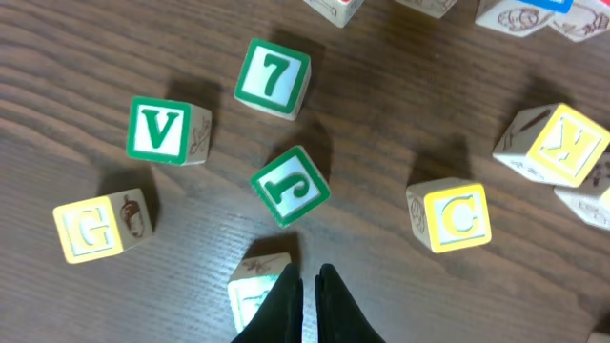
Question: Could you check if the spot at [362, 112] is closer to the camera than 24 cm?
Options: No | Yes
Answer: Yes

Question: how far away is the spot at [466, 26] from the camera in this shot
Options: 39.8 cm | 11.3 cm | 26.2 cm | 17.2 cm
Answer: 17.2 cm

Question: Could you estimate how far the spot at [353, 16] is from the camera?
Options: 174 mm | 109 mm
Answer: 174 mm

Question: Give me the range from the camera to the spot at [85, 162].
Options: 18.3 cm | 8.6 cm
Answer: 18.3 cm

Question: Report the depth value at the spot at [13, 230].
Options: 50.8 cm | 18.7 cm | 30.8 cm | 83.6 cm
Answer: 18.7 cm

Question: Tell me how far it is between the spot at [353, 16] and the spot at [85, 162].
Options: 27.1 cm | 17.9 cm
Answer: 17.9 cm

